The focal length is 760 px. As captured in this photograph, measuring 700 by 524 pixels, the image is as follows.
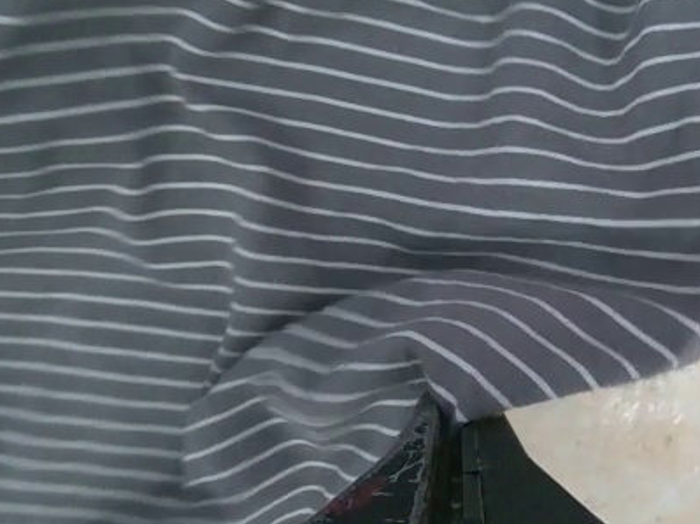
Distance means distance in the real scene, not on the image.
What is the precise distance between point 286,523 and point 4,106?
0.11 metres

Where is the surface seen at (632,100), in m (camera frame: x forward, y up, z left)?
(0.165, 0.037, -0.064)

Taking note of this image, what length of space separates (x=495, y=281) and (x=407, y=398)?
1.32 inches

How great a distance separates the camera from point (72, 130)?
18.5cm

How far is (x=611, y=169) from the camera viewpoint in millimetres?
166

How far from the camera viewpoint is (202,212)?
0.19 m

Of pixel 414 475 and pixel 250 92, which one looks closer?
pixel 414 475

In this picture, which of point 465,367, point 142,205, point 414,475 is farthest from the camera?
point 142,205

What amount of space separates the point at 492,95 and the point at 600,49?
0.088ft

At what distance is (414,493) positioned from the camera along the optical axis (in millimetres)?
91

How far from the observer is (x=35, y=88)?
0.18 metres

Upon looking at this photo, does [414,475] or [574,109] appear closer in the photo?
[414,475]

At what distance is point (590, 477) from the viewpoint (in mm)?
188

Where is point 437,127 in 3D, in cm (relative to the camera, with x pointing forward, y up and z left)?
(17.6, 3.1, -2.1)

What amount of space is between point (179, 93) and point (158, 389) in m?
0.07

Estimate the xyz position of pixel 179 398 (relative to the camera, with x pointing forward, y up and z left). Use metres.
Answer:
(0.193, -0.034, 0.040)

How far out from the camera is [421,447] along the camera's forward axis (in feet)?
0.35

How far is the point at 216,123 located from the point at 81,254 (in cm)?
4.5

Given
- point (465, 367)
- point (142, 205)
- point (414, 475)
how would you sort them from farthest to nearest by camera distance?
point (142, 205), point (465, 367), point (414, 475)

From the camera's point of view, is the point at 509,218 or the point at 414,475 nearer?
the point at 414,475

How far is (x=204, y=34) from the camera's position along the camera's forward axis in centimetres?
18.1

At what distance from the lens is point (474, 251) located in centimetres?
17.5

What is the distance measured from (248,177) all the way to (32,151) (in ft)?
0.16
